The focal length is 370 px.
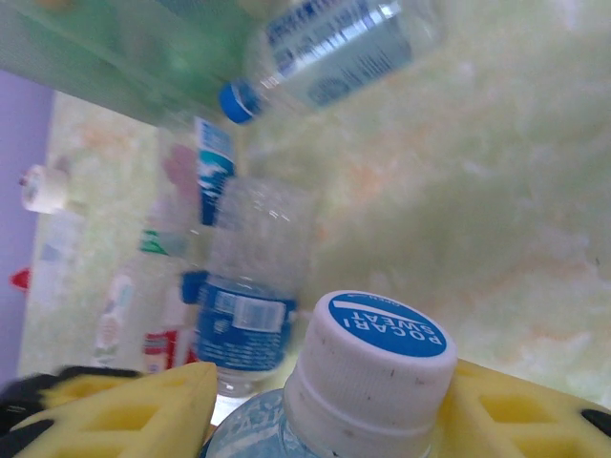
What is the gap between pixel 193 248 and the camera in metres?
0.281

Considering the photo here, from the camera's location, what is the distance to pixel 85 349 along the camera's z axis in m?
0.438

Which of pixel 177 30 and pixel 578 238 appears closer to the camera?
pixel 578 238

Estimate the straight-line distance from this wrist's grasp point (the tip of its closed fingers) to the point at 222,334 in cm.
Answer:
14.2

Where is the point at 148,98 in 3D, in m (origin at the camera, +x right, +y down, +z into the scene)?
(-0.134, -0.110, 0.309)

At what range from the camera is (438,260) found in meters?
0.216

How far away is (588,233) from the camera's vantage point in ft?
0.579

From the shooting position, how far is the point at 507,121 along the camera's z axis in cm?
20.6

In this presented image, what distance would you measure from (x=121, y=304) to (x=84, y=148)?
34.0 cm

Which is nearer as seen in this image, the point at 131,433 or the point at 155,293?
the point at 131,433

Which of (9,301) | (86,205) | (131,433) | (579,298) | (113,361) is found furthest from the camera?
(9,301)

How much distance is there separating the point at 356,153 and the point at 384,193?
0.038 m

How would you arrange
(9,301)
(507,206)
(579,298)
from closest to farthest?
(579,298) → (507,206) → (9,301)

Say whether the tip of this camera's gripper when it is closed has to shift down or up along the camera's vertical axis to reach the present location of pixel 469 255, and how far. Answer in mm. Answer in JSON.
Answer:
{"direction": "up", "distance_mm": 22}

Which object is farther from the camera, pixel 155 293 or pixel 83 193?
pixel 83 193

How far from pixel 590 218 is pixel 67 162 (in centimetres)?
63.8

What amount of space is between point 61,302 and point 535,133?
22.16 inches

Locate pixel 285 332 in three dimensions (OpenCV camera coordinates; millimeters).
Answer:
(-14, 67, 241)

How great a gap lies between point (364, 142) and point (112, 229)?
1.113 ft

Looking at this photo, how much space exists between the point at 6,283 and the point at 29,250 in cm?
6.4

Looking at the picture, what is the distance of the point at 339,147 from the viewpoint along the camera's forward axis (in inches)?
10.62

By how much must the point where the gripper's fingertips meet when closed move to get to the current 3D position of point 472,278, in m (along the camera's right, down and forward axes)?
(0.088, -0.010, 0.111)

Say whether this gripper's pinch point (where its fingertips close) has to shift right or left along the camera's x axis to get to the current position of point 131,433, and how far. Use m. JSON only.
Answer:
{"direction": "left", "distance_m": 0.031}

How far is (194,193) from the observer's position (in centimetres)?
28.4

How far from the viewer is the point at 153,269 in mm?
309

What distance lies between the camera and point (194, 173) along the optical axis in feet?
0.945

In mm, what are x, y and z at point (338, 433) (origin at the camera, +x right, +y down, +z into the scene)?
(6, 38, 68)
